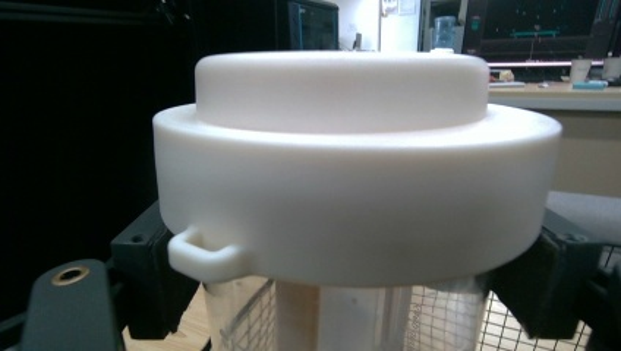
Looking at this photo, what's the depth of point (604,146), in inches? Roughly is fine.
50 inches.

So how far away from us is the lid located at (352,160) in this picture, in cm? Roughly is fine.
4 centimeters.

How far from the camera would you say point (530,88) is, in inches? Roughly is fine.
53 inches.

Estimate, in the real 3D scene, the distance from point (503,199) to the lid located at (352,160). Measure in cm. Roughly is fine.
3 centimeters.

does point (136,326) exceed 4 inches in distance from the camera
No.

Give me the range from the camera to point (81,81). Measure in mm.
915 millimeters.

